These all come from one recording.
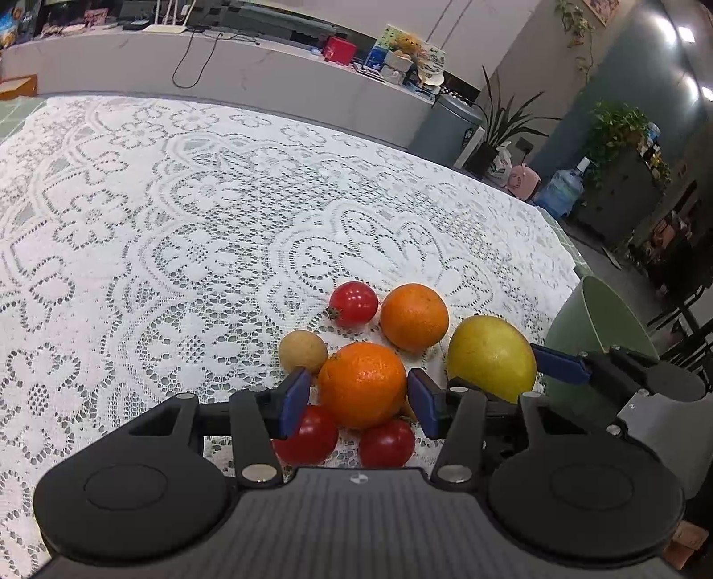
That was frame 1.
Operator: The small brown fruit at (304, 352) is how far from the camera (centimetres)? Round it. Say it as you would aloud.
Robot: seventeen centimetres
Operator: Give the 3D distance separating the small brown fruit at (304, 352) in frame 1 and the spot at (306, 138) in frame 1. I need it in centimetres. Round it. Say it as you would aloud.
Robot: thirty-two centimetres
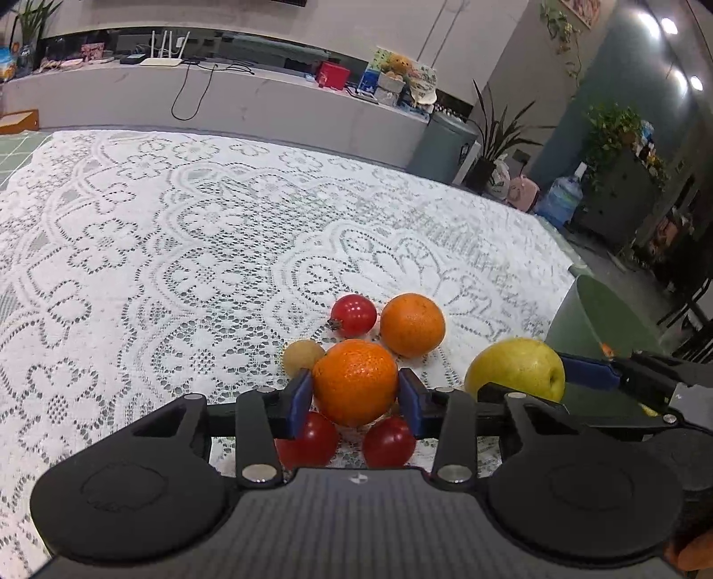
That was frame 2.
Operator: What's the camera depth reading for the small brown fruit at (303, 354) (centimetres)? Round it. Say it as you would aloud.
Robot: nineteen centimetres
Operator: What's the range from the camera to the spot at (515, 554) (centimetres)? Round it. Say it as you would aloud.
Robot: four centimetres
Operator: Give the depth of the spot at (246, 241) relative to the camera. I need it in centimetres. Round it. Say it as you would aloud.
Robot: twenty-seven centimetres
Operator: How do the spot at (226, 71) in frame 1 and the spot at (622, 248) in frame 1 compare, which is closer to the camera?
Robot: the spot at (226, 71) in frame 1
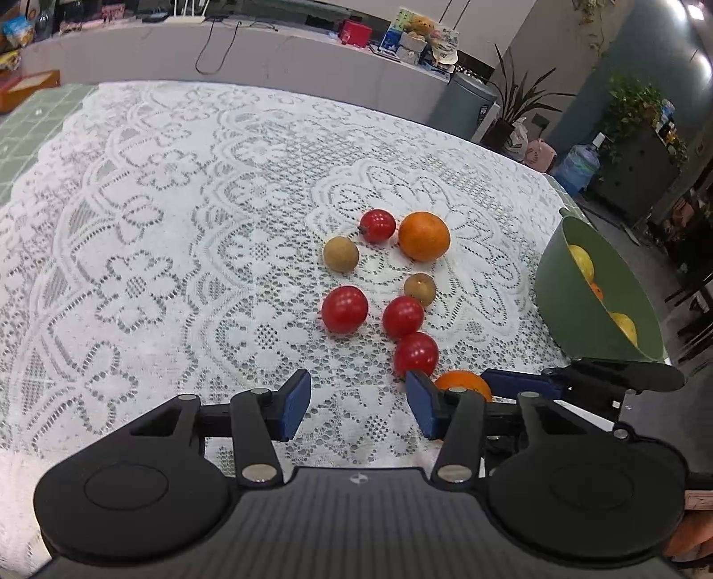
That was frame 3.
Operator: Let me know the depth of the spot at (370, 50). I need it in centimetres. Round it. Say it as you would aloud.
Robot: one hundred thirty-six centimetres
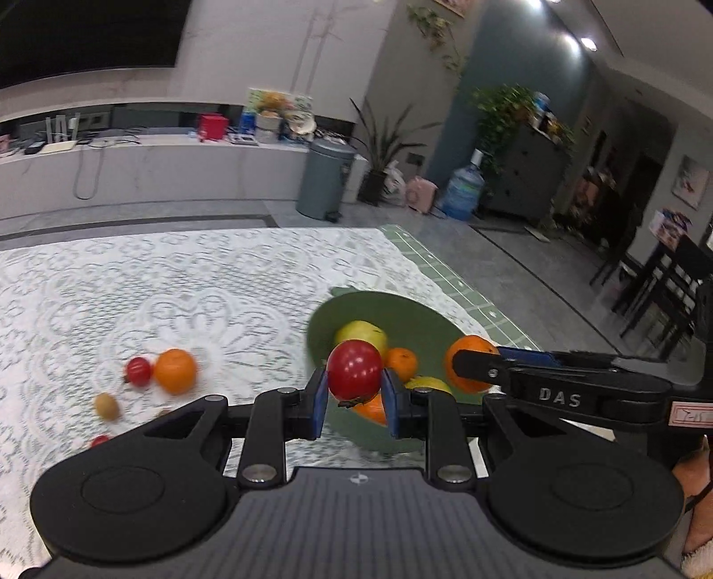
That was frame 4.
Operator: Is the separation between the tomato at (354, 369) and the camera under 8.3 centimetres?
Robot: no
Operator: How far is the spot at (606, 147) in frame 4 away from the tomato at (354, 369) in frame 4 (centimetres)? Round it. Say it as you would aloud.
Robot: five hundred sixty-two centimetres
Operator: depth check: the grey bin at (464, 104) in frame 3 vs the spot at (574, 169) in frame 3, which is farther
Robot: the spot at (574, 169) in frame 3
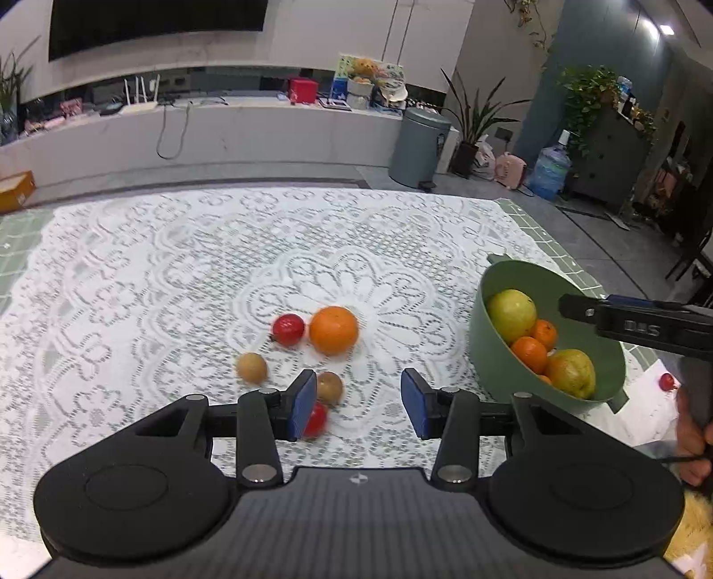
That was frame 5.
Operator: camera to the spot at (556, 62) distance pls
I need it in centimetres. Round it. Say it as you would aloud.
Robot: one hundred seventy-one centimetres
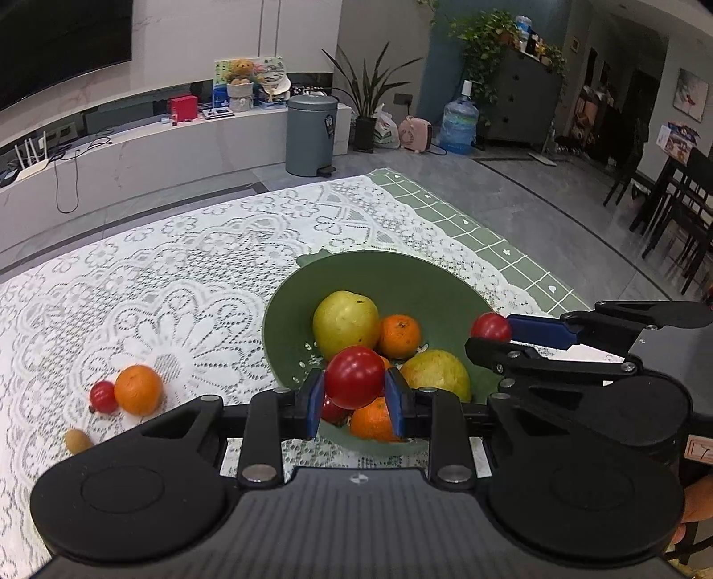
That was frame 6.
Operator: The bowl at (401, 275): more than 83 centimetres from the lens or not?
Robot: no
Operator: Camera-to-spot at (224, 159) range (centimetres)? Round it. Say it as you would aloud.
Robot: one hundred fifty-two centimetres
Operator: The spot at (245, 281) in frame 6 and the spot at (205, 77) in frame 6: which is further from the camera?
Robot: the spot at (205, 77) in frame 6
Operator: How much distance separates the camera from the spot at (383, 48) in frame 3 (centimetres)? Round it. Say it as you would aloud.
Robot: one hundred forty-five centimetres
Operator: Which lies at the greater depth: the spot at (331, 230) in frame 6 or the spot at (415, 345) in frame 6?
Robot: the spot at (331, 230) in frame 6
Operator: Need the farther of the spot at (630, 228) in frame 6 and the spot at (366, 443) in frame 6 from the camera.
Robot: the spot at (630, 228) in frame 6
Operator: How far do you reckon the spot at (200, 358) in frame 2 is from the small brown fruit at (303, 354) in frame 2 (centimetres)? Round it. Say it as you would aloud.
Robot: six centimetres
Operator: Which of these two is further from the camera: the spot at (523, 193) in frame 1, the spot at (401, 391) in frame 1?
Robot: the spot at (523, 193) in frame 1
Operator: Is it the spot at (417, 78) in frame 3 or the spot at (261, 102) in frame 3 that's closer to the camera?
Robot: the spot at (261, 102) in frame 3
